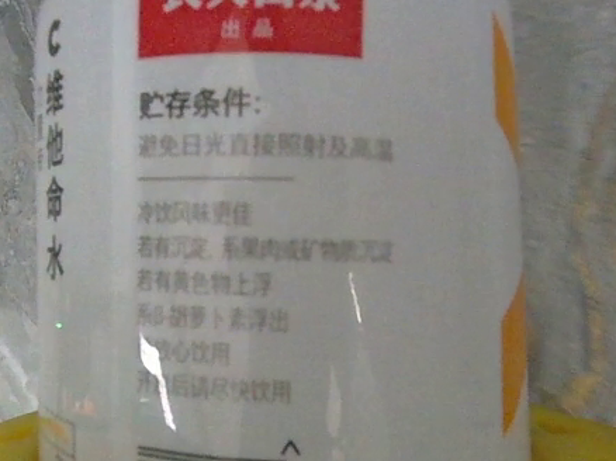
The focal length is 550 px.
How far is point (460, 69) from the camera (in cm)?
6.1
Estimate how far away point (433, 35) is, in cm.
6.0
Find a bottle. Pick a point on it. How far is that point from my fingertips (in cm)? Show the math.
Where the fingertips would meet: pixel (286, 430), depth ≈ 9.3 cm
Bottle: pixel (283, 295), depth ≈ 5.5 cm
Forward = object depth - fingertip depth = 5.5 - 9.3 = -3.8 cm
Right of the fingertips ≈ -0.1 cm
Down from the fingertips ≈ -2.8 cm
Total distance = √(forward² + right² + down²) = √((-3.8)² + (-0.1)² + (-2.8)²) = 4.7 cm
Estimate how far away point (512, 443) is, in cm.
6.4
